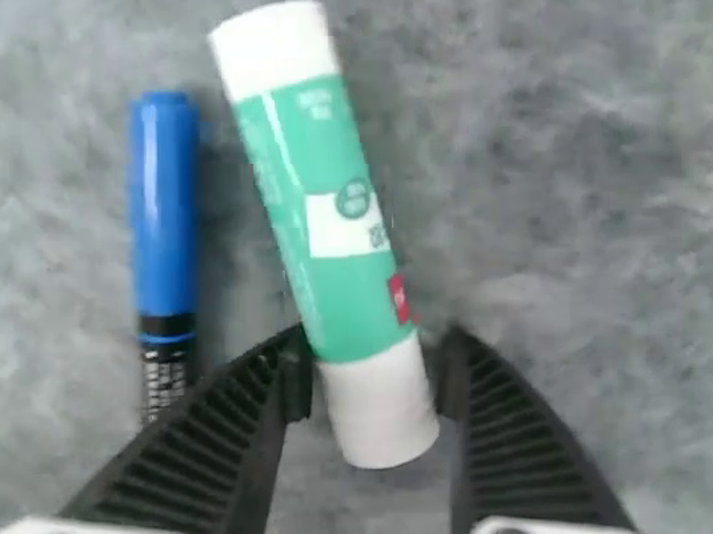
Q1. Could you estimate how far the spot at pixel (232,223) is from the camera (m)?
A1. 0.120 metres

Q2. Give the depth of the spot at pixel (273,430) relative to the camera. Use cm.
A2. 10.7 centimetres

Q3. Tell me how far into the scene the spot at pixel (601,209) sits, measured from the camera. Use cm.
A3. 11.4 centimetres

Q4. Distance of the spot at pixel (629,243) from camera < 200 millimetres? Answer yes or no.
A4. yes

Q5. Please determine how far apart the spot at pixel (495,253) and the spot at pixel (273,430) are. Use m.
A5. 0.053 metres

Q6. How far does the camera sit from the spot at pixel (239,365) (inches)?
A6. 4.3 inches

